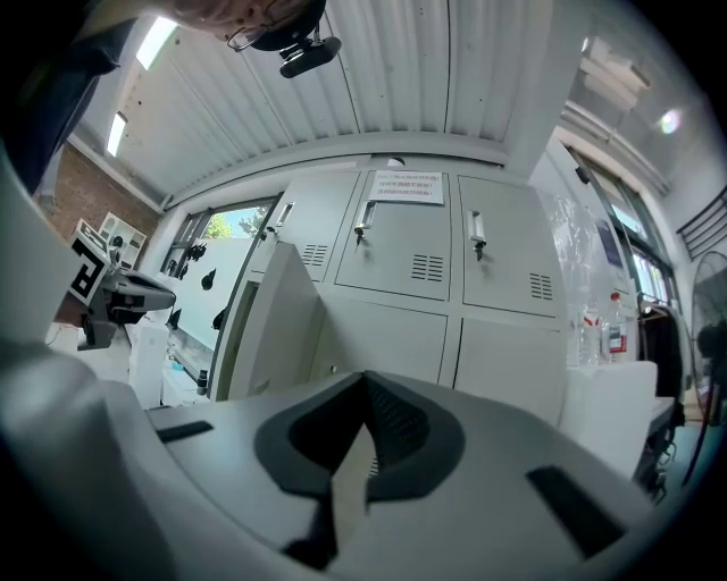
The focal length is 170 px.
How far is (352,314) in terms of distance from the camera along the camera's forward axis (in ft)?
1.208

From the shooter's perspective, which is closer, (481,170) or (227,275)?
(481,170)

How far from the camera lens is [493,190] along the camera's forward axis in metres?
0.401

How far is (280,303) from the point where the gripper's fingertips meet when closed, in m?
0.106

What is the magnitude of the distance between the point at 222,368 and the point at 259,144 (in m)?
2.190

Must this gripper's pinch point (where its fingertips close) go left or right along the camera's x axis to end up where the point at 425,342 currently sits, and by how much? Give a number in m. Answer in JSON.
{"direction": "right", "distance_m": 0.131}

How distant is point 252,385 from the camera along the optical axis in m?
0.132

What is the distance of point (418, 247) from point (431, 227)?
7.0 centimetres

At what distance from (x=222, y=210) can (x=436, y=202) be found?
3.070 metres

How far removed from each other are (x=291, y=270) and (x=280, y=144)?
6.810 ft

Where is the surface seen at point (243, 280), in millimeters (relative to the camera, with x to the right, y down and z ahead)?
(-370, -26, 473)

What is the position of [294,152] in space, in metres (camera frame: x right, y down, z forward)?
(-0.643, -1.303, 1.317)

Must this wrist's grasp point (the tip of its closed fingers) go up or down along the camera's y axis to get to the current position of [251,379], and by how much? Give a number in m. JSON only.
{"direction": "down", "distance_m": 0.030}

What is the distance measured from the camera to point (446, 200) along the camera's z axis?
418 millimetres

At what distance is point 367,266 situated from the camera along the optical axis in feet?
1.311

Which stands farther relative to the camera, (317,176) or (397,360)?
(317,176)

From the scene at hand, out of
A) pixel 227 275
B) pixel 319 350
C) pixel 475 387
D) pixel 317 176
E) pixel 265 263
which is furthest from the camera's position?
pixel 227 275

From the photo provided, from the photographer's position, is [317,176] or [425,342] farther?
[317,176]

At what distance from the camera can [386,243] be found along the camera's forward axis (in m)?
0.410

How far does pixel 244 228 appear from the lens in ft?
5.735

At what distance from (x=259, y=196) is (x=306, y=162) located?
2.792 feet

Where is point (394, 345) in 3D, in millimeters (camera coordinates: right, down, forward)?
(65, 113, 329)

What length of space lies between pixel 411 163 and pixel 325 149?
2.473 ft

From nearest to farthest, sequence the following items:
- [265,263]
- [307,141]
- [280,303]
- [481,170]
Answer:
[280,303], [265,263], [481,170], [307,141]

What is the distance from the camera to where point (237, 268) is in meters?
1.536

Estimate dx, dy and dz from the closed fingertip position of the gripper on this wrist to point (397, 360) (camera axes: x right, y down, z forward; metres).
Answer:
(0.075, 0.087, 0.212)

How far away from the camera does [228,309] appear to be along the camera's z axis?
1.269 meters
